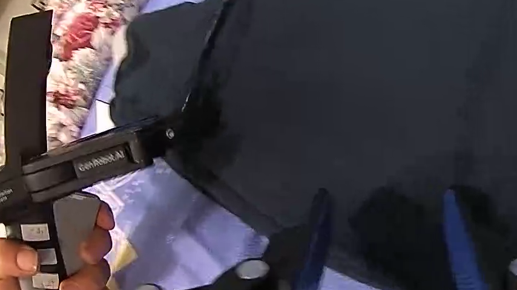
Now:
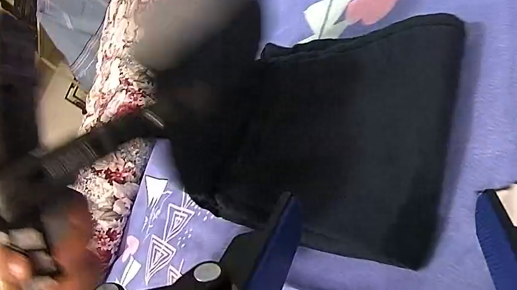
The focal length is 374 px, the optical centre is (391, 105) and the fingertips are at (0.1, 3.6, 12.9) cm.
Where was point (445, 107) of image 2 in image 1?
out of view
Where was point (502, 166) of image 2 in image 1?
out of view
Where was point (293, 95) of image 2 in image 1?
[304, 33]
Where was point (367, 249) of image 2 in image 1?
[410, 284]
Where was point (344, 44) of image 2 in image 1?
out of view
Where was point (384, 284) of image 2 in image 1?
out of view
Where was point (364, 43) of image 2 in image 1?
out of view
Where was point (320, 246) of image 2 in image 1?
[344, 269]
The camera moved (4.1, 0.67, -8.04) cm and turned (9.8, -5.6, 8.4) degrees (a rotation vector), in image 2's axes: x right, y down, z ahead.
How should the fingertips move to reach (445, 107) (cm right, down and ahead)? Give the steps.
Match in image 1: out of view, so can't triangulate
Depth ≈ 20.0 cm
Right of the camera = (x − centre x) × depth ÷ focal length = (445 − 391) × 20.0 ÷ 374 = 2.9 cm
Down from the camera = (y − centre y) × depth ÷ focal length = (107 − 105) × 20.0 ÷ 374 = 0.1 cm
Offset = (right, down, depth) − fingertips = (2.9, 0.1, 20.0) − (0.1, 3.6, 12.9) = (2.8, -3.5, 7.1) cm
Between the fingers? no
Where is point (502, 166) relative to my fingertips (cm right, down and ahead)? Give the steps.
Match in image 1: out of view, so can't triangulate
Depth ≈ 18.1 cm
Right of the camera ≈ 5.6 cm
Down from the camera ≈ 3.1 cm
Offset = (right, down, depth) − fingertips = (5.6, 3.1, 18.1) − (0.1, 3.6, 12.9) = (5.5, -0.5, 5.2) cm
Between the fingers? no
